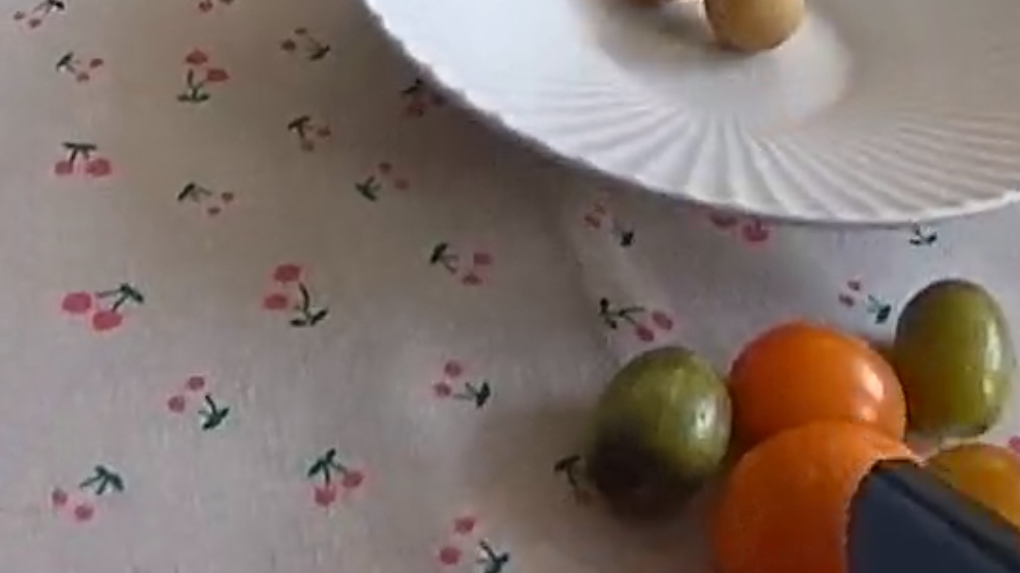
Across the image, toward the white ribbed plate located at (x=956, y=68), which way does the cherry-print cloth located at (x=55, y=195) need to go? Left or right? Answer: Right
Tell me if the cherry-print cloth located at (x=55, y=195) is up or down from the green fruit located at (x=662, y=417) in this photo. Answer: Up
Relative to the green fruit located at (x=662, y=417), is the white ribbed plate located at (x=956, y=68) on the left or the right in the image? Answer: Right
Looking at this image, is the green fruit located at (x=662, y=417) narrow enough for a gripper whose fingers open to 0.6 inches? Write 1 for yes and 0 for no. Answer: 0
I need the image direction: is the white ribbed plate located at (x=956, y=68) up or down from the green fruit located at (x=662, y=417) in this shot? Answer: Up
